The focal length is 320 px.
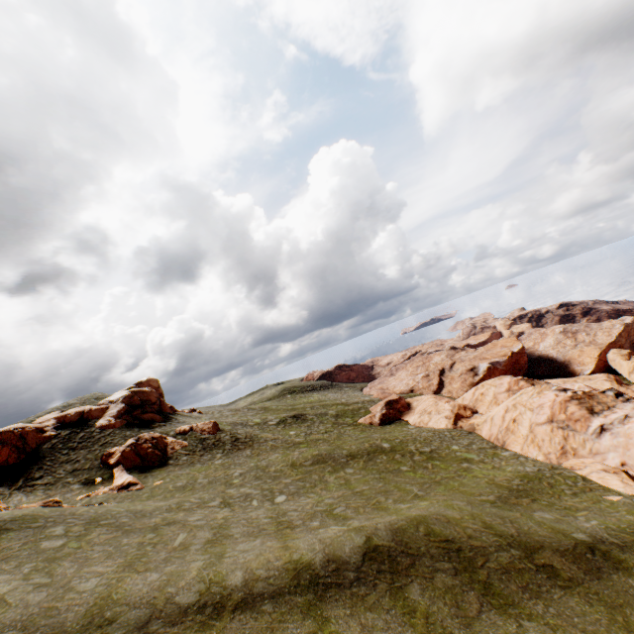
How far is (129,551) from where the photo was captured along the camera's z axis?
1429 centimetres

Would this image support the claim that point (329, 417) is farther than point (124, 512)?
Yes

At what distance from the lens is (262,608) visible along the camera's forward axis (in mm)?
10453

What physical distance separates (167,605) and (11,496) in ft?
96.8

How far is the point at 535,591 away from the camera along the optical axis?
38.9 ft

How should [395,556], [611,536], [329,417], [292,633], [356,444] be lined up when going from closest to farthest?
[292,633] < [395,556] < [611,536] < [356,444] < [329,417]

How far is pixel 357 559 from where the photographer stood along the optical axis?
1284cm

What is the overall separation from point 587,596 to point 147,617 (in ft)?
50.5

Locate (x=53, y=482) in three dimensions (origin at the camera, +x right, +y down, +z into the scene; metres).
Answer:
(-25.27, 15.94, 30.45)

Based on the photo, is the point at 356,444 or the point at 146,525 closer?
the point at 146,525

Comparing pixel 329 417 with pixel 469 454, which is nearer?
pixel 469 454

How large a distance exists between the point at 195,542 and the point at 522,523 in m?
16.5

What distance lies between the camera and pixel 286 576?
11.9 m

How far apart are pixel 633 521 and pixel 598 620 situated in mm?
9873

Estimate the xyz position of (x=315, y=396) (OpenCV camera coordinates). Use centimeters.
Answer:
(-36, 1935, 7694)

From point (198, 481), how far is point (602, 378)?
57324 millimetres

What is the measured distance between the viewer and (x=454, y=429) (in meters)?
40.2

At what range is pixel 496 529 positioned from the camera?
50.5 ft

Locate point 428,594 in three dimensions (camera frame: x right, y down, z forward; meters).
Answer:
(4.01, 10.00, 11.41)

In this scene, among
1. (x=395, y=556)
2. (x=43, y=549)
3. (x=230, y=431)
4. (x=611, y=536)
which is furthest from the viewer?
(x=230, y=431)

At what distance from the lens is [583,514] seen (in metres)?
18.0

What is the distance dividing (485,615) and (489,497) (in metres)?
11.6

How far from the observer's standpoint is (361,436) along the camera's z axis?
41156mm
